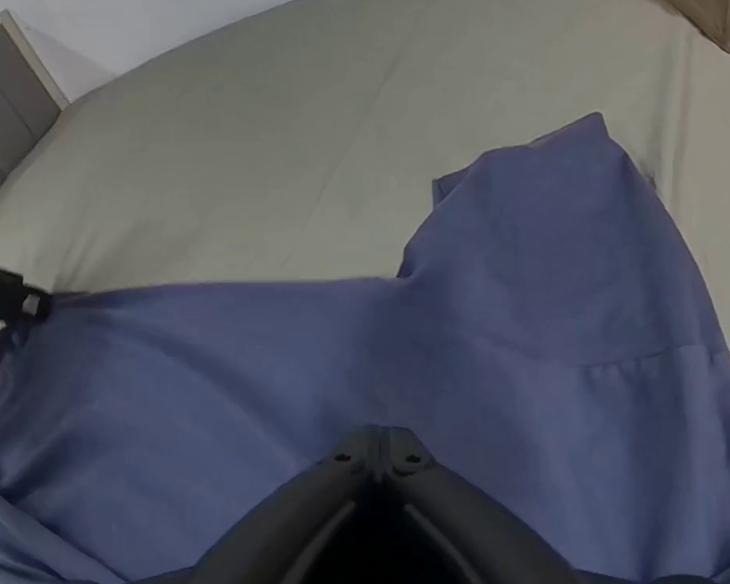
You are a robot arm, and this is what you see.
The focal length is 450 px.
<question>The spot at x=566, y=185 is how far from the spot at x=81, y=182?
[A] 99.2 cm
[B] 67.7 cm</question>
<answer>B</answer>
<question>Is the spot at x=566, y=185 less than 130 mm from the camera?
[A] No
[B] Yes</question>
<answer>A</answer>
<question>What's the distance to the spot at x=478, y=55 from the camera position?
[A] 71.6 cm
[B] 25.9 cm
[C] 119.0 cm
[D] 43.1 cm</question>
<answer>D</answer>
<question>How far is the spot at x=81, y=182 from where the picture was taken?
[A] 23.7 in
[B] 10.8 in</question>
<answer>A</answer>
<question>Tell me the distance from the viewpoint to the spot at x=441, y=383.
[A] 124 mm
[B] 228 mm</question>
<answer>B</answer>
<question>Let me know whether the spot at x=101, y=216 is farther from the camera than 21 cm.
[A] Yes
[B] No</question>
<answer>A</answer>
